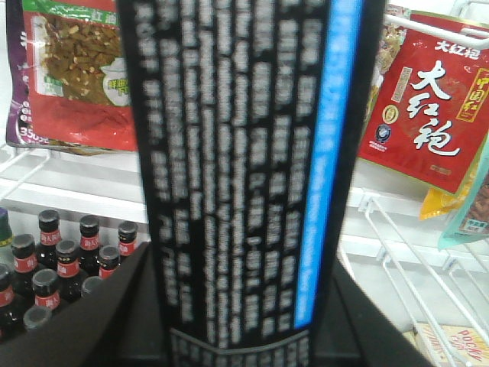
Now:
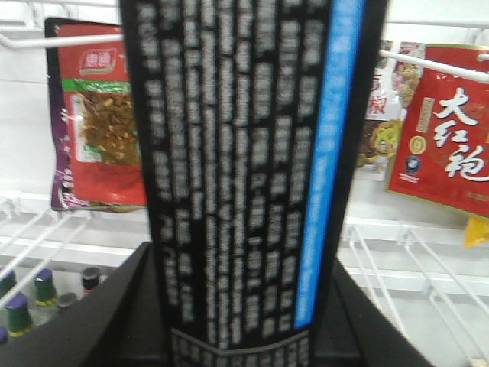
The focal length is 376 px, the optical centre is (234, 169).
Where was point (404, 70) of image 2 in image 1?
[387, 35]
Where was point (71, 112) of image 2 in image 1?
[31, 36]
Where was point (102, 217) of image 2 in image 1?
[62, 158]
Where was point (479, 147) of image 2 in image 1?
[448, 122]
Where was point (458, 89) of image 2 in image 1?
[437, 62]
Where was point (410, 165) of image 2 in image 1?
[380, 134]
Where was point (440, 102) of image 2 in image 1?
[418, 73]
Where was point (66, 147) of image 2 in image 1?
[24, 77]
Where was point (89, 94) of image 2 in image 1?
[53, 18]
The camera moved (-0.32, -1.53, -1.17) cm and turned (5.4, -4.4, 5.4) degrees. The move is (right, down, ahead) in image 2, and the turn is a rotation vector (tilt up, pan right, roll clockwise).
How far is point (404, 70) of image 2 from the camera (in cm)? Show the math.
In image 1: (387, 35)
Lens distortion: small
Without the rotation = (387, 35) rotated by (-5.4, 4.4, -5.4) degrees = (405, 55)
Disparity in y = 55 − 70 = -15 px
Pixels from centre = 55 − 169 = -114 px
Depth = (focal length × move down − pixels from centre × move ahead) / disparity = (376 × (-1.53) − (-114) × (-1.17)) / (-15) = (-575.28 − 133.38) / (-15) = -708.66 / (-15) = 47.2 cm
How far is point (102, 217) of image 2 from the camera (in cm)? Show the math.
In image 1: (62, 158)
Lens distortion: small
Without the rotation = (62, 158) rotated by (-5.4, 4.4, -5.4) degrees = (97, 208)
Disparity in y = 208 − 217 = -9 px, too small to triangulate
Depth ≈ 60.5 cm
